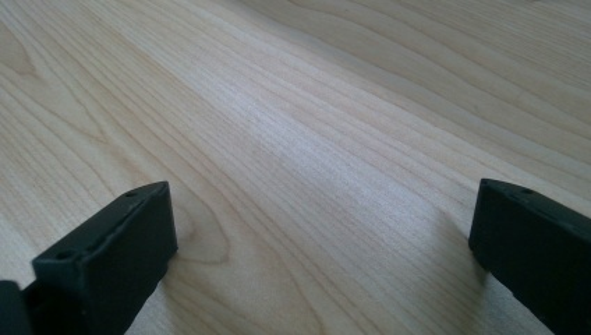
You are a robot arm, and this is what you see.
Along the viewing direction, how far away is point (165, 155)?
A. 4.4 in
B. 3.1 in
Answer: A.
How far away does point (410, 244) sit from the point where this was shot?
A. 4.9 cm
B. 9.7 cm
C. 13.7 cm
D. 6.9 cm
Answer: B.
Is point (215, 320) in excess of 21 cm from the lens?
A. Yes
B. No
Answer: B.
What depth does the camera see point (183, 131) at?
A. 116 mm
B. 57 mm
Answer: A.
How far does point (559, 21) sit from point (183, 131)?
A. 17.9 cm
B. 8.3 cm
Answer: A.
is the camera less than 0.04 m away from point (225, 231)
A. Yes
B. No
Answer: B.
